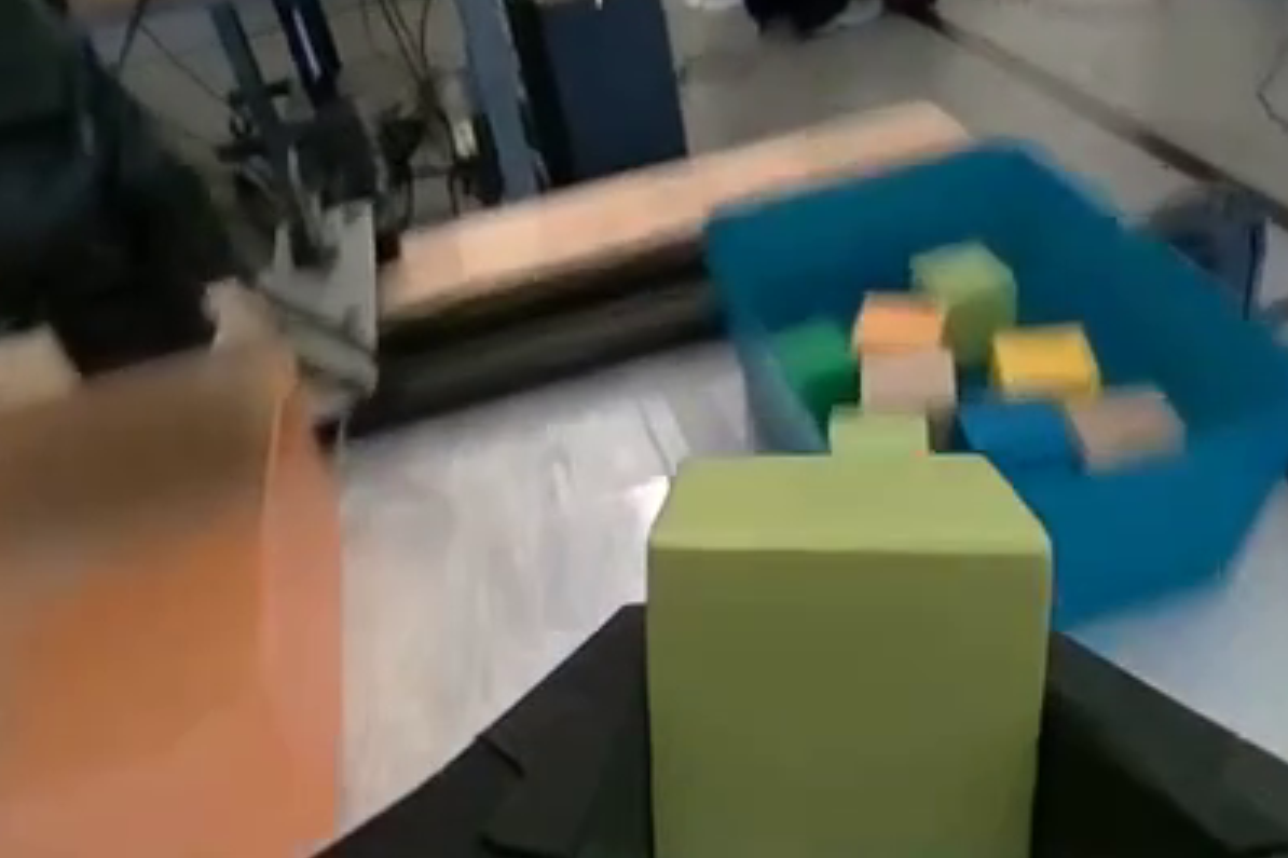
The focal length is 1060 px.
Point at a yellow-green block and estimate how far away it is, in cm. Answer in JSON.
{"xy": [849, 571], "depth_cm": 8.3}
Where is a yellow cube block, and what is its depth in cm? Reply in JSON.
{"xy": [1043, 364], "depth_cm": 33.2}
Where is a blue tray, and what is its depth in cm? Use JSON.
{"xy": [813, 247], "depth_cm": 39.4}
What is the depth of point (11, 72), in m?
0.330
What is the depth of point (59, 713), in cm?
23.6
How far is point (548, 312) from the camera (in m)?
0.462
